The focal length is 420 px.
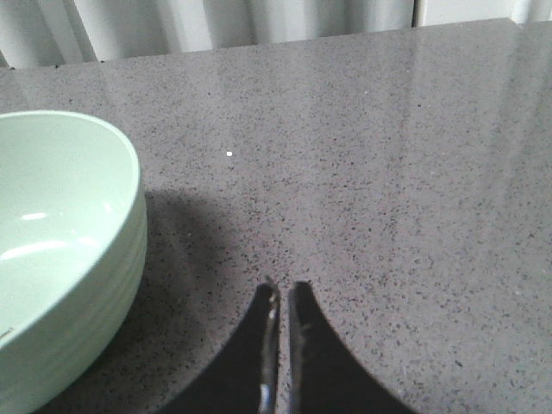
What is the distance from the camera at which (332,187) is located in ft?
1.098

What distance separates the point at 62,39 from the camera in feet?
1.953

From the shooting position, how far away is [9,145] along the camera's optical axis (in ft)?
0.894

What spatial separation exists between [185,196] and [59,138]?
0.342 ft

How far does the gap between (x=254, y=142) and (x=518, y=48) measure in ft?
1.073

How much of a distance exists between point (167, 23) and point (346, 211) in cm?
41.4

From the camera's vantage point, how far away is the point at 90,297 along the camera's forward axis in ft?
0.554

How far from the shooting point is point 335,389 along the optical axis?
6.8cm

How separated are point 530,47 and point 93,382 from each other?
1.745ft

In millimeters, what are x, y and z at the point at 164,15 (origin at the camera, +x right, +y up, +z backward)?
(-155, 245, -572)

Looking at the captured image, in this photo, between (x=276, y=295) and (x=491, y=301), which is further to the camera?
(x=491, y=301)

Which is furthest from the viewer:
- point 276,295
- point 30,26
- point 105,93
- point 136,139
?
point 30,26

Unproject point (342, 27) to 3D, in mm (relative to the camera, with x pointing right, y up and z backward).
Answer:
(86, 233, -579)

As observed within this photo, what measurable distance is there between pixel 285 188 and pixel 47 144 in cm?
17.0

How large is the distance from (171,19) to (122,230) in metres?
0.474

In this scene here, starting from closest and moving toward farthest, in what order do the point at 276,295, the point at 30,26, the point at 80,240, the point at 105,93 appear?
the point at 276,295, the point at 80,240, the point at 105,93, the point at 30,26

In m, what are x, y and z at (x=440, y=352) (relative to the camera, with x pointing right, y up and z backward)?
(0.085, -0.081, -0.225)

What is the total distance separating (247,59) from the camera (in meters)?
0.541

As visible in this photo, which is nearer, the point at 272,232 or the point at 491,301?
the point at 491,301

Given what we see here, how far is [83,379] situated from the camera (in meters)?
0.233

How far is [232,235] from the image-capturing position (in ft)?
1.005

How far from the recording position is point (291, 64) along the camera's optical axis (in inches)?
20.30

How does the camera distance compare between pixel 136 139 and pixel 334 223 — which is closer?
pixel 334 223
